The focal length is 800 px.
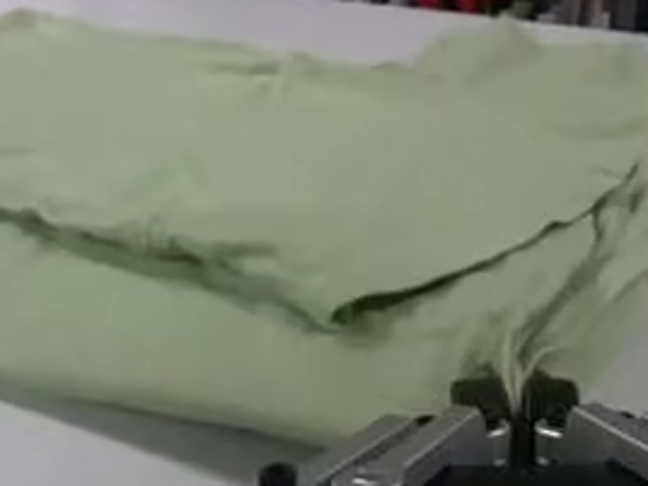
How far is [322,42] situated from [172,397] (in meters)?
0.390

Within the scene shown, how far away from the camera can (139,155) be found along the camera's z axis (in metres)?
0.453

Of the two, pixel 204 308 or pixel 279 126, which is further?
pixel 279 126

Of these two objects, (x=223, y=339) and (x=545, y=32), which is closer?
(x=223, y=339)

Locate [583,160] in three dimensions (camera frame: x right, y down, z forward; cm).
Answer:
(13.6, -4.3, 40.4)

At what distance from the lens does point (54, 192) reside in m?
0.415

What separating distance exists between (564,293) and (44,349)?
0.652 feet

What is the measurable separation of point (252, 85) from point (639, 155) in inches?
9.94

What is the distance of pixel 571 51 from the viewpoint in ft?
1.769

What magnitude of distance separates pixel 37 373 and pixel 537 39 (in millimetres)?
419

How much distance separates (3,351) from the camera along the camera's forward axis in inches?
12.88

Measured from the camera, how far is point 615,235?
1.136 ft

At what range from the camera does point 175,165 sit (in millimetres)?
440

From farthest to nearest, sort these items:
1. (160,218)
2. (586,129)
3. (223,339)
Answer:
(586,129) > (160,218) > (223,339)

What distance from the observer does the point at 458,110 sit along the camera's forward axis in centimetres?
46.9

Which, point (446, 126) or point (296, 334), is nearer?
point (296, 334)

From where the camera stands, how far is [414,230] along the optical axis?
0.356 meters

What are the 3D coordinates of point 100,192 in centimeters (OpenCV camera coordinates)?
(-10.3, -2.5, 41.3)

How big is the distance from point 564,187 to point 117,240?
20.6 centimetres

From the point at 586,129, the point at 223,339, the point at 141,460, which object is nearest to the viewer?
the point at 141,460

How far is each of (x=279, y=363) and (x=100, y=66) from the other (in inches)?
14.01

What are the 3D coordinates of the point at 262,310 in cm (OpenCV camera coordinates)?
(-2.2, 2.6, 32.6)

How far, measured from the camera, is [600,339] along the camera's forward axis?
29.3 centimetres
